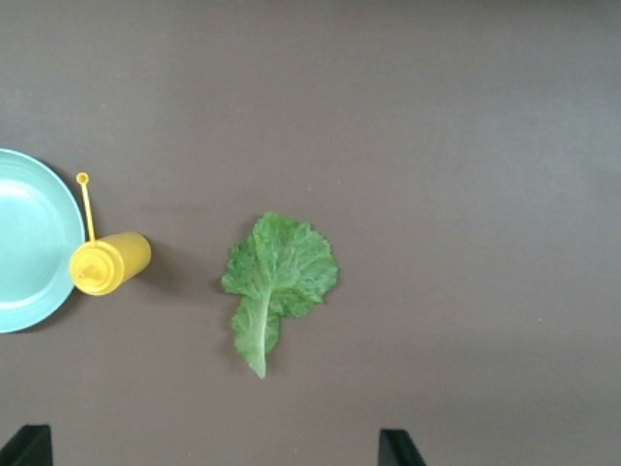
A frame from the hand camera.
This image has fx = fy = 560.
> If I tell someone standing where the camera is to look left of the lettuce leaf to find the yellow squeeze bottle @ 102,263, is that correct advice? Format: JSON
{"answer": "yes"}
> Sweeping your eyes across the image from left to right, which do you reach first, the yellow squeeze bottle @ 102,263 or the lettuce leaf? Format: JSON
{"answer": "the yellow squeeze bottle"}
